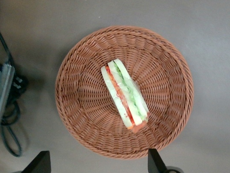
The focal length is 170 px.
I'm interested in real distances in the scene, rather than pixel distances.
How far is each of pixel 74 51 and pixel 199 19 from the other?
0.899ft

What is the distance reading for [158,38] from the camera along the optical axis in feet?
1.053

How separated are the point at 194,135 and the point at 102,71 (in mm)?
284

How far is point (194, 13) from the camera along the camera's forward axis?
1.169 feet

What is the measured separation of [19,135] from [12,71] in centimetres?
19.9

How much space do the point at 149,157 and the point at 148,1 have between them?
0.332 meters

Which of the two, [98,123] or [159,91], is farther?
[98,123]

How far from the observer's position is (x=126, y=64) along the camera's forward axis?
37.8 cm

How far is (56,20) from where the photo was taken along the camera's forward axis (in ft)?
1.263

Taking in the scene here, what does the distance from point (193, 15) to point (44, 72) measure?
1.194 ft

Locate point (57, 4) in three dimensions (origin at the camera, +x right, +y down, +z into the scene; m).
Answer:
(-0.124, -0.178, 0.378)

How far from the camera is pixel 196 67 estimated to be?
1.240ft

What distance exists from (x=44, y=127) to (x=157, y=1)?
0.408 m

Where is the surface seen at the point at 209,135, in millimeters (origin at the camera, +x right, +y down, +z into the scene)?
(243, 125, 409)

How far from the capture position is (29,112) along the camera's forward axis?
0.436m

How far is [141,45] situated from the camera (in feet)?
1.155

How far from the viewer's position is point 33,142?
0.454m

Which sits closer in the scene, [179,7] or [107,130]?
[179,7]

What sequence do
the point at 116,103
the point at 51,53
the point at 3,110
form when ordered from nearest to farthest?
the point at 116,103 < the point at 3,110 < the point at 51,53

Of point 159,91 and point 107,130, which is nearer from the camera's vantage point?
point 159,91

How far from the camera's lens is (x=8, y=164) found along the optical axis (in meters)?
0.475

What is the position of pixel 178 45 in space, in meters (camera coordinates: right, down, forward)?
(0.142, -0.091, 0.372)

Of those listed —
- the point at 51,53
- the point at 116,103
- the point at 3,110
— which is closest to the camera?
the point at 116,103
